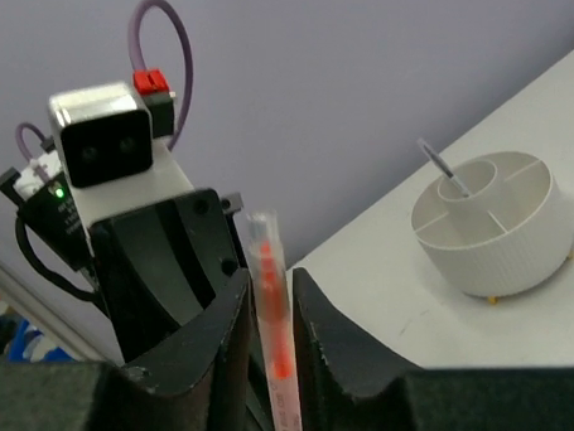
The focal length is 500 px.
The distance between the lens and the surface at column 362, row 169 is 32.9 in.
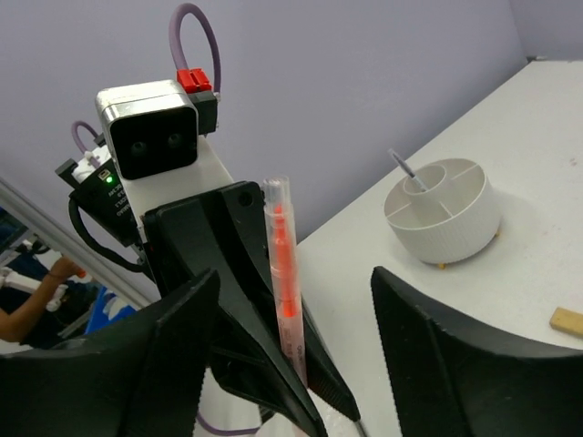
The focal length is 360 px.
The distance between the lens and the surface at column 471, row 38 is 30.6 in.
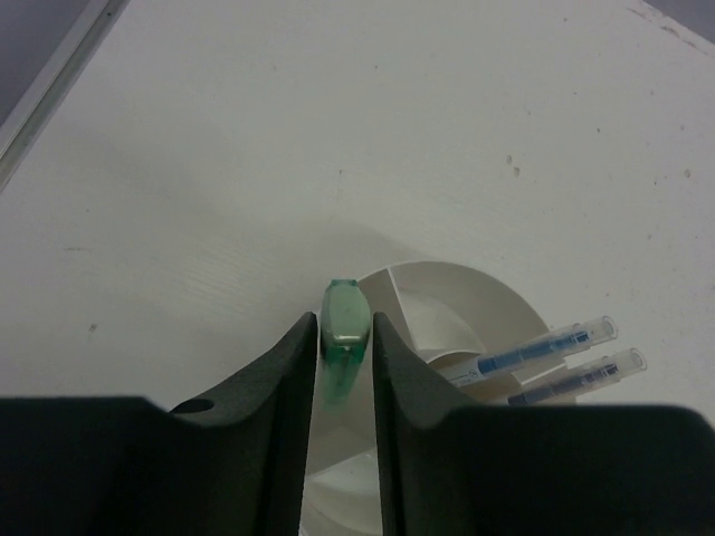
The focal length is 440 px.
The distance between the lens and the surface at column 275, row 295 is 11.1 in.
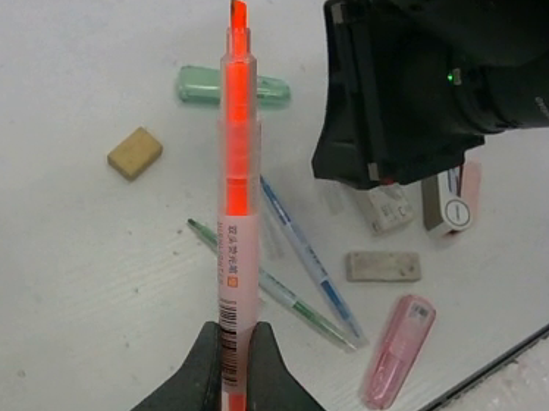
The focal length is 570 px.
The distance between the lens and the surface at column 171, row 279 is 15.0 in.
